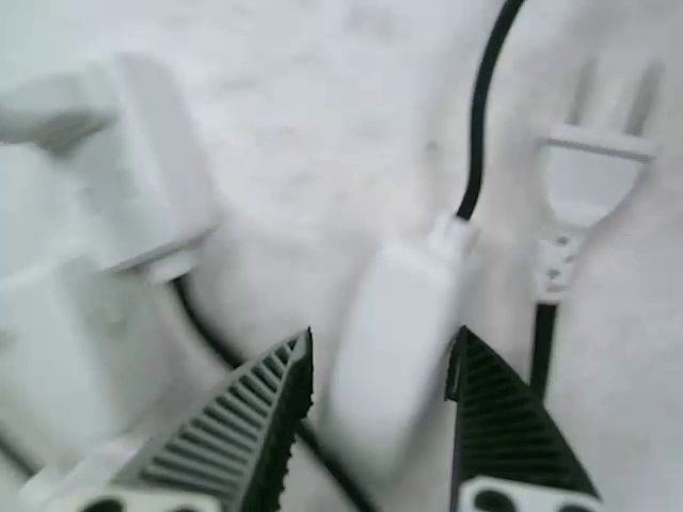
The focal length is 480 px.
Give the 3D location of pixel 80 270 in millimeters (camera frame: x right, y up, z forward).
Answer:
(-67, -4, 124)

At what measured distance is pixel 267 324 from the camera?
0.481 feet

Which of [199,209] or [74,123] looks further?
[199,209]

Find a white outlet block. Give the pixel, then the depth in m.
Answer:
(118, 204), 0.122 m

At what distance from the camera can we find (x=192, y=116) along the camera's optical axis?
0.132 metres

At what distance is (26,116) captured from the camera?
0.095m

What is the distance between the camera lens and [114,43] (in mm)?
130

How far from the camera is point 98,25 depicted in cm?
13.0

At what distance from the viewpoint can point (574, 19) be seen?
0.106 metres

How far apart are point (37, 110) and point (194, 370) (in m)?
0.086

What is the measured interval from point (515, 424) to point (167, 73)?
119mm

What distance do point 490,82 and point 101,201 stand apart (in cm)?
9.9

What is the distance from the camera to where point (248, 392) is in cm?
10.1

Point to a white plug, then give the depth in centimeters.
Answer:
(390,321), 12.5 centimeters

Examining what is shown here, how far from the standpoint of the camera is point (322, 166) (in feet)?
0.420

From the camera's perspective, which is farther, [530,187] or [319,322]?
[319,322]

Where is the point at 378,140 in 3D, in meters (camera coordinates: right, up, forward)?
(0.009, 0.030, 0.123)

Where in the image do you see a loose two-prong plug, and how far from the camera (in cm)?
[592,172], 11.5 cm

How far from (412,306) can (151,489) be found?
7.1cm

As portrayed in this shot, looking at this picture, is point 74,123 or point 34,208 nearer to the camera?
point 74,123
